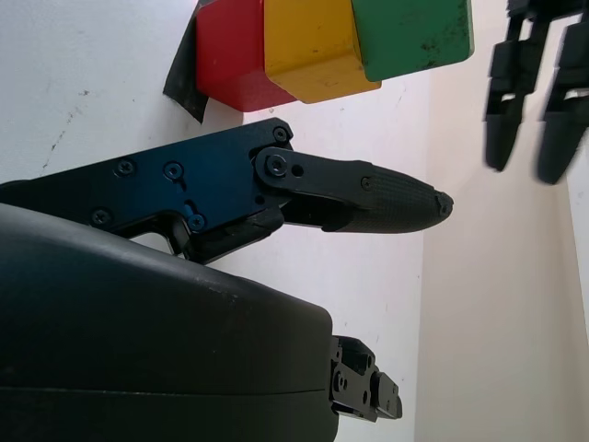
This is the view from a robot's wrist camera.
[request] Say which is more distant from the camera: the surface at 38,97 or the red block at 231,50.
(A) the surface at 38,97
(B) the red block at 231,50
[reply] B
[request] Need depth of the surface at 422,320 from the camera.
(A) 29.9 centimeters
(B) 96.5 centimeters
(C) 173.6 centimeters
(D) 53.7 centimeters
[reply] D
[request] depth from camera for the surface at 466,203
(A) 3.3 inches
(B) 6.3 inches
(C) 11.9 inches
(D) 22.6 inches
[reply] D
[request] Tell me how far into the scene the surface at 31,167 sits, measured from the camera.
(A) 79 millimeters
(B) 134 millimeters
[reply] B
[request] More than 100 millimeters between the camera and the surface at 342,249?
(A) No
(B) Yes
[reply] B
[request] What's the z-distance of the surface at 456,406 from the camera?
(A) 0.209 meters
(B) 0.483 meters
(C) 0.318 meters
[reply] B
